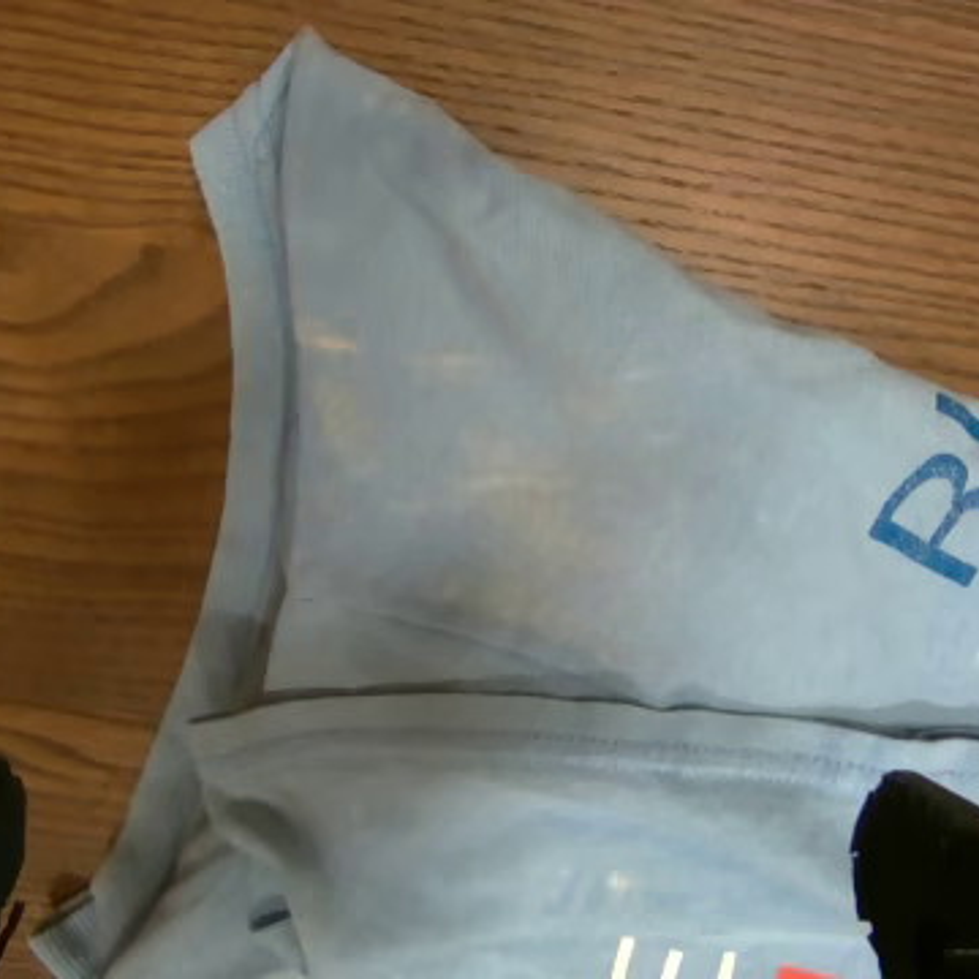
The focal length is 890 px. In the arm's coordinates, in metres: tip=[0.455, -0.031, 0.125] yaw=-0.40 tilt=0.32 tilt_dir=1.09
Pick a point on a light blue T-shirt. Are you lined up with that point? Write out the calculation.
Light blue T-shirt: pixel (656, 572)
Where the gripper would land: (430, 559)
Offset right in the picture ≈ 0.055 m
Offset up in the picture ≈ -0.001 m
Picture right, in the arm's axes = (cos(yaw), sin(yaw)) = (cos(-0.40), sin(-0.40)) = (0.921, -0.389)
Picture up, in the arm's axes = (-sin(yaw), cos(yaw)) = (0.389, 0.921)
Move = offset right × picture right + offset up × picture up = 0.055 × (0.921, -0.389) + (-0.001) × (0.389, 0.921) = (0.050, -0.022) m
Target = tip + move = (0.455, -0.031) + (0.050, -0.022) = (0.505, -0.053) m
Length of the move = √(0.050² + (-0.022)²) = 0.055 m
Lined up (within 0.02 m)? 0.055 ≥ 0.02, so no
